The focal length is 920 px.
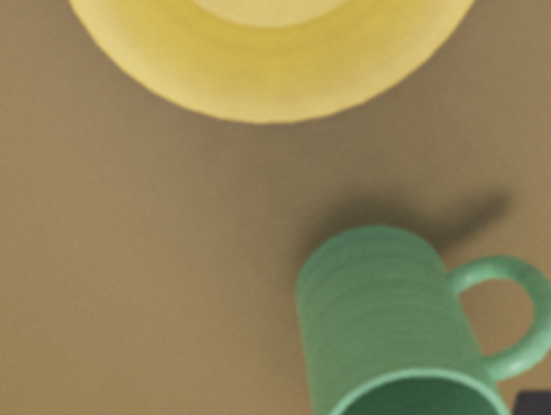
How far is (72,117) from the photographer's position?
15.57 inches

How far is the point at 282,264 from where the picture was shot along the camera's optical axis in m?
0.44

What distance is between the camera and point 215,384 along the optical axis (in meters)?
0.47

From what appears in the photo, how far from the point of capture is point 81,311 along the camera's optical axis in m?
0.44

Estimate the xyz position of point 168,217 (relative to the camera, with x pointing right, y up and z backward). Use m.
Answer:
(-0.050, -0.005, -0.421)

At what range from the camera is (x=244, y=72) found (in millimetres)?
380

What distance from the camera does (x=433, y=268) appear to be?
0.41 meters

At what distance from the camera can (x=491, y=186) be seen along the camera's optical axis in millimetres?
425

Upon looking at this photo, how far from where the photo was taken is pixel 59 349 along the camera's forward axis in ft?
1.48
